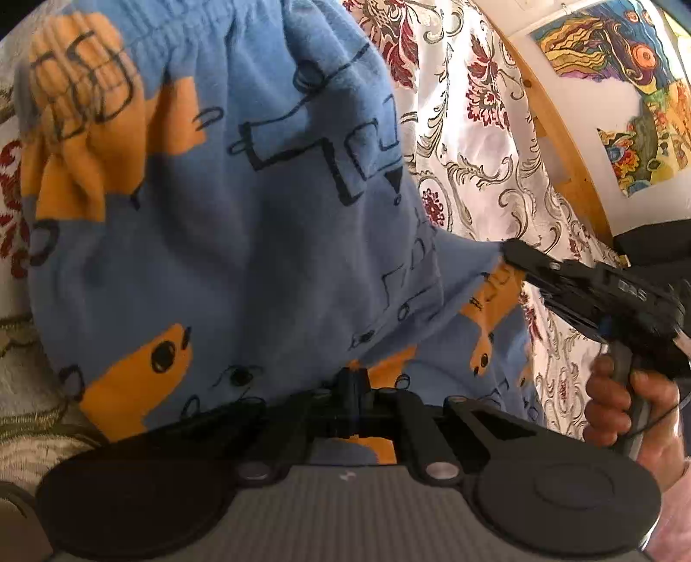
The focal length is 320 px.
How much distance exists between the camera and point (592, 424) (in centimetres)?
18.5

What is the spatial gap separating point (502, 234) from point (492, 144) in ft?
0.429

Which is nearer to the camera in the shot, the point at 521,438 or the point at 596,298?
the point at 521,438

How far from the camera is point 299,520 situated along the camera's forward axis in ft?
0.150

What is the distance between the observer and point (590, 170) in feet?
2.060

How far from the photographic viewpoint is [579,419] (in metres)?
0.438

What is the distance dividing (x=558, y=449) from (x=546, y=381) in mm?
413

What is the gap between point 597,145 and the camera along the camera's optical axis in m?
0.568

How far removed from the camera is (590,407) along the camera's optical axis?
0.191 meters

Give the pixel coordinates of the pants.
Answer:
(242,208)

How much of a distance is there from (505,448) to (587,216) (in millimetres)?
896

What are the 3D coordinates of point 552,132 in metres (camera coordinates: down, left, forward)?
(-0.391, -0.476, 0.558)

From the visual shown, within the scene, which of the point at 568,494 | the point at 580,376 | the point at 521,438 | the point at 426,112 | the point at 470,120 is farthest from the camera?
the point at 580,376

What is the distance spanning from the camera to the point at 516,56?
459mm

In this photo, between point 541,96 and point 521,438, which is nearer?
point 521,438

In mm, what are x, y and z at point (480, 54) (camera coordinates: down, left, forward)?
(-337, -181, 315)

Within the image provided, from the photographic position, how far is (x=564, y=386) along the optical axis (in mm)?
433

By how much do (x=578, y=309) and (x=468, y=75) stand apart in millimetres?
330
